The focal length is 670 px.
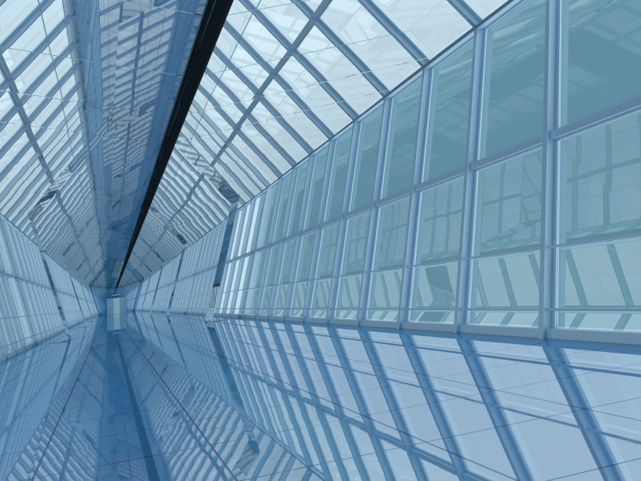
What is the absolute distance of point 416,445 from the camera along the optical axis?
3921 millimetres

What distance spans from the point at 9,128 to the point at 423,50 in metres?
7.46

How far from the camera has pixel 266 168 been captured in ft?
65.1

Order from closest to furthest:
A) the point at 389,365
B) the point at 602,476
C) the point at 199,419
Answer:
the point at 602,476, the point at 199,419, the point at 389,365

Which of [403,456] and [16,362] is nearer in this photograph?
[403,456]

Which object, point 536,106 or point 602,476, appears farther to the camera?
point 536,106

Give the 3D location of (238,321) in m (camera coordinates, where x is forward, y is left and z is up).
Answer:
(22.34, 2.57, -2.39)

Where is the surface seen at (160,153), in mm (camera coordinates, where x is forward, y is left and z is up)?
(13538, 3259, 1721)

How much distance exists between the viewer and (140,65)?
803 cm

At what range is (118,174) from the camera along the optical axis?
15300 millimetres

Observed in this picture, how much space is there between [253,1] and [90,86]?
12.1 feet

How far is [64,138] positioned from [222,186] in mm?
9053

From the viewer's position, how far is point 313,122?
14552 millimetres

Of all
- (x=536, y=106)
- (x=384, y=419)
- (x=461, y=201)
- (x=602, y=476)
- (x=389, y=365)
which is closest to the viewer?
(x=602, y=476)

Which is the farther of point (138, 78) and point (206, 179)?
point (206, 179)

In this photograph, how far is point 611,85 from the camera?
47.5 m

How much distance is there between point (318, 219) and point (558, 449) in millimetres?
14358

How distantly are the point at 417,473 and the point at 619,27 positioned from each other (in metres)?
53.3

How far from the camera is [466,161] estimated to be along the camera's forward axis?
33.1ft

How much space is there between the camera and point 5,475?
4464 mm

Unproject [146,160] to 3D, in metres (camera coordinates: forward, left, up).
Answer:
(13.67, 3.56, 1.59)

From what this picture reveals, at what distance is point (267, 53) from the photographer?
830cm

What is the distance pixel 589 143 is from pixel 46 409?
4455 centimetres
